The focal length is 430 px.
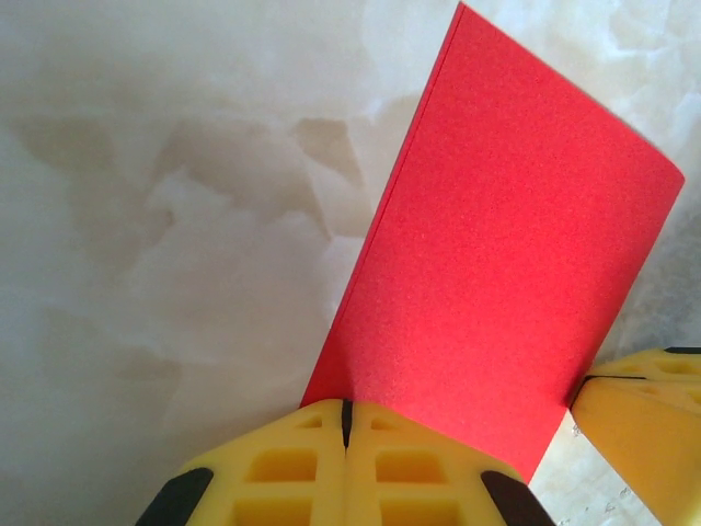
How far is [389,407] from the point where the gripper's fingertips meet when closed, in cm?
1.2

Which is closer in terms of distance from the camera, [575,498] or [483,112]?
[483,112]

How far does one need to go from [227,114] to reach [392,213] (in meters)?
0.035

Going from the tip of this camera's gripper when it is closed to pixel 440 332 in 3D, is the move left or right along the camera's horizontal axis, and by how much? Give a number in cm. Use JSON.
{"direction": "right", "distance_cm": 2.2}

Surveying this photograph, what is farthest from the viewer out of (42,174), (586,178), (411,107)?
(586,178)

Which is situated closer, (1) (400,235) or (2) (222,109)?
(2) (222,109)

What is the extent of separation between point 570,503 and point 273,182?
18.3 centimetres

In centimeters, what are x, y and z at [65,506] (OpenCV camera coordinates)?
(-4.7, 4.0, 7.2)

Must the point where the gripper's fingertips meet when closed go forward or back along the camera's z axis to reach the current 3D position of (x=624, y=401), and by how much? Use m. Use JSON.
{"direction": "forward", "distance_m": 0.024}

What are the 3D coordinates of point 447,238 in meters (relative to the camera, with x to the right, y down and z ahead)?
(0.022, -0.006, 0.091)

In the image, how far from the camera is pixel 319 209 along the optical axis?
0.246 ft

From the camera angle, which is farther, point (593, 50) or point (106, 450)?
point (593, 50)

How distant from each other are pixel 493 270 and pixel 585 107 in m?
0.042

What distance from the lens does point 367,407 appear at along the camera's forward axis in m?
0.087

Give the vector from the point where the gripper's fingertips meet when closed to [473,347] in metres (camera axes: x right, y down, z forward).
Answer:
(0.032, -0.014, 0.014)

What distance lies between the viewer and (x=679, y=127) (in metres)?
0.118

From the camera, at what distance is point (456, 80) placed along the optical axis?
0.079 metres

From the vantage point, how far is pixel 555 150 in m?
0.098

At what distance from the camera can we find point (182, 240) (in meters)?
0.066

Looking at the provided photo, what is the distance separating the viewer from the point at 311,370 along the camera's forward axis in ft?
0.283

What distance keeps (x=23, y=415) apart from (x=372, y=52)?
0.255ft

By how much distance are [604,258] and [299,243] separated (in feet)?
0.309

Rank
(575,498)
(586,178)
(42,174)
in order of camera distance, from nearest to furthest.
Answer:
(42,174) → (586,178) → (575,498)

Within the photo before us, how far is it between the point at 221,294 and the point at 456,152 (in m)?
0.052

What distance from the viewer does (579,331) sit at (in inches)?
5.08

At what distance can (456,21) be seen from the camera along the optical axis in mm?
75

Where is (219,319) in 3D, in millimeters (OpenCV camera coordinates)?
(-21, 9, 73)
